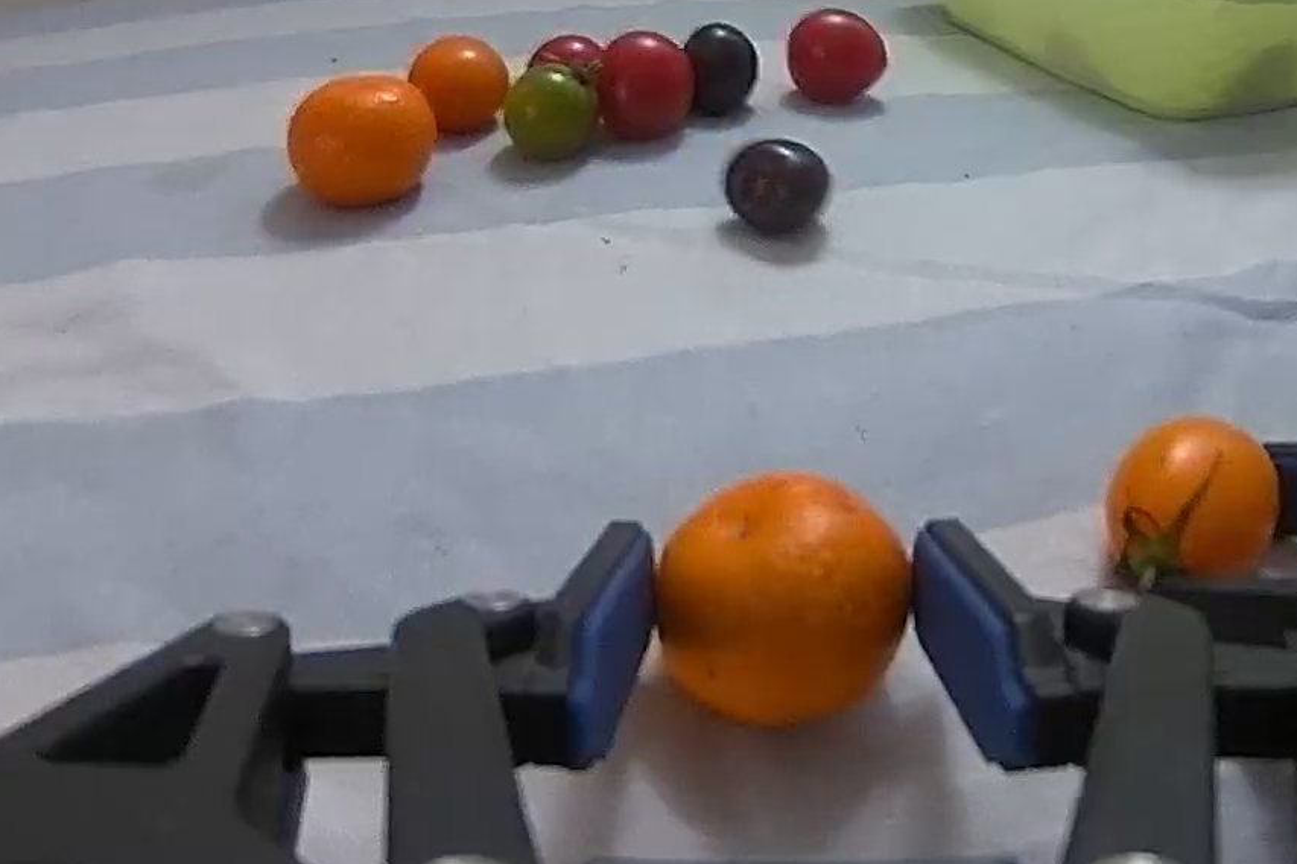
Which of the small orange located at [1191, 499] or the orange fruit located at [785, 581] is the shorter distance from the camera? Pretty sure it's the orange fruit.
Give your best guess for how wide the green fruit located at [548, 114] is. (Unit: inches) About 1.0 in across.
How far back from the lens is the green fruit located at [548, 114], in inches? 11.4 in, roughly.
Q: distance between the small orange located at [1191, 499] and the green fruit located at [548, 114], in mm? It's about 190 mm.
